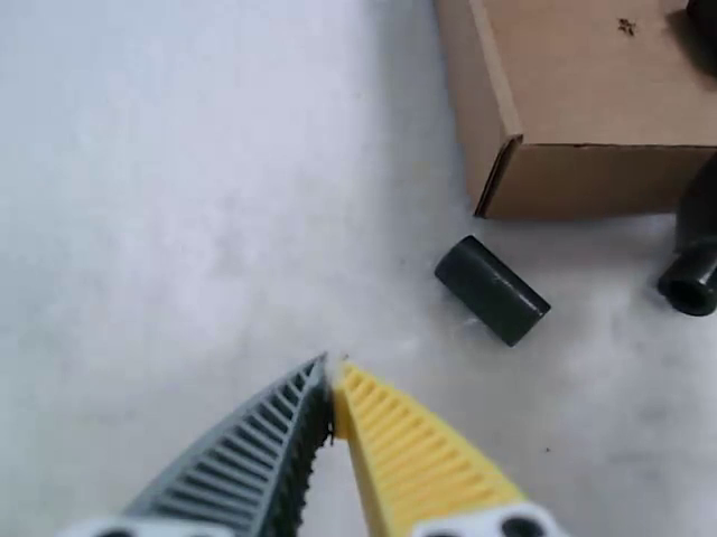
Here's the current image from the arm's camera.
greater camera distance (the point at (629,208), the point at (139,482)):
the point at (629,208)
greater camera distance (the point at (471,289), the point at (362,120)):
the point at (362,120)
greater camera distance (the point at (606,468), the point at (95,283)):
the point at (95,283)
